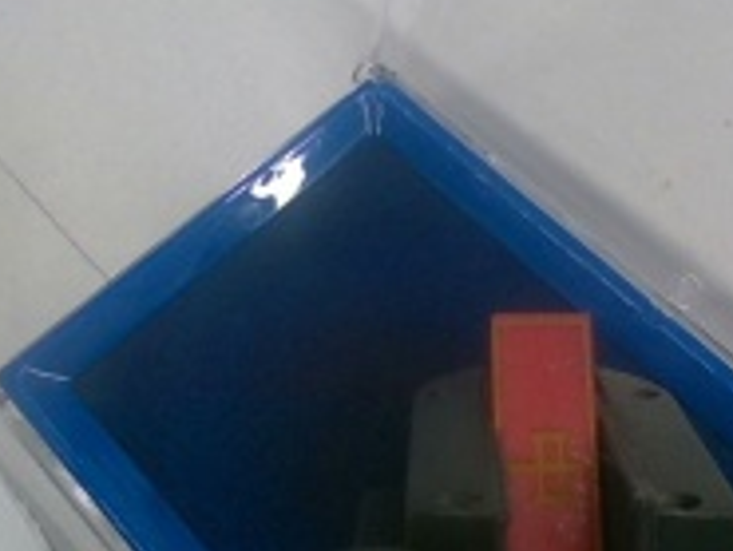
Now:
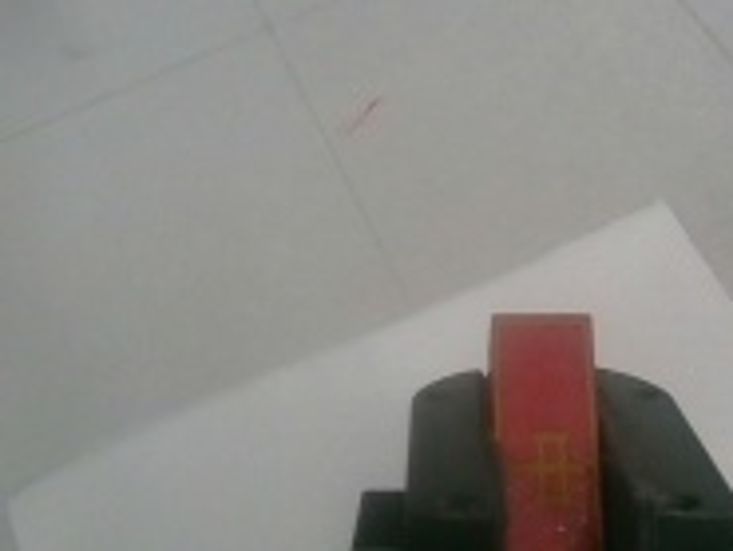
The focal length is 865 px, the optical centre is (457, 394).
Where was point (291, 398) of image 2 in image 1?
out of view
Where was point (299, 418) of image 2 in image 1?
out of view
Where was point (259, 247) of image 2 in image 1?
out of view
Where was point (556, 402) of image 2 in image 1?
moved
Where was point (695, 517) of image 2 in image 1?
on the gripper
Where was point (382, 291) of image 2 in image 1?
out of view
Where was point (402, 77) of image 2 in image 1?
out of view
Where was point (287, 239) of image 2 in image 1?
out of view
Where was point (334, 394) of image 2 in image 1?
out of view
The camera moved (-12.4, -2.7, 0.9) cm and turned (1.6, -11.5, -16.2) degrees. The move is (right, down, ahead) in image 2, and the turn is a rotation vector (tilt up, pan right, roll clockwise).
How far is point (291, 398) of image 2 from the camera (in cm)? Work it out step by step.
Same point in image 1: out of view, so can't triangulate
Estimated depth: about 17.2 cm
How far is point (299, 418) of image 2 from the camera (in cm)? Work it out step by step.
Same point in image 1: out of view, so can't triangulate
Estimated depth: about 17.1 cm
